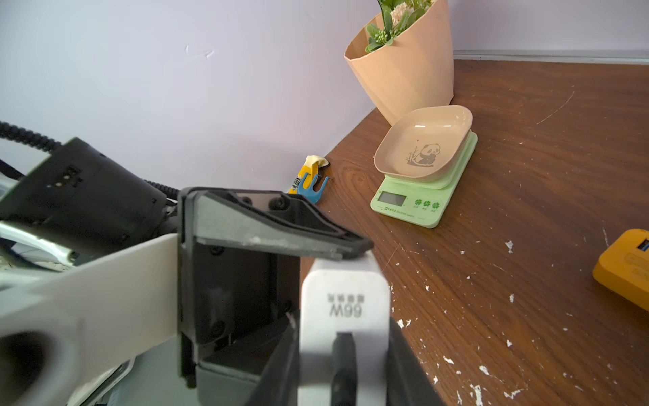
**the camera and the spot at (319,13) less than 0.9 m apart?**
yes

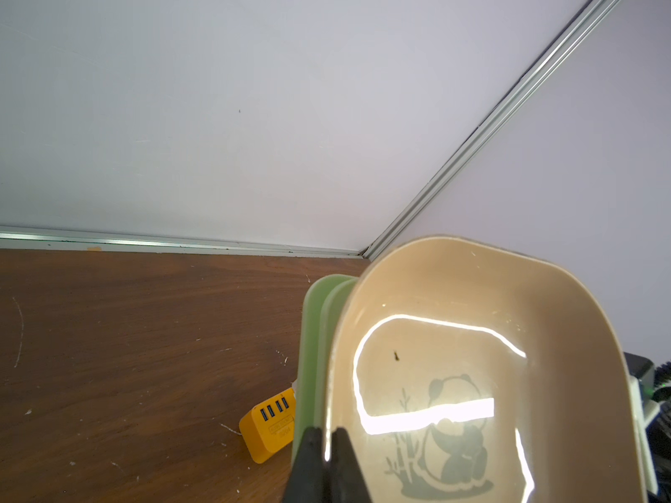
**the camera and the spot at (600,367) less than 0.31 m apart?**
yes

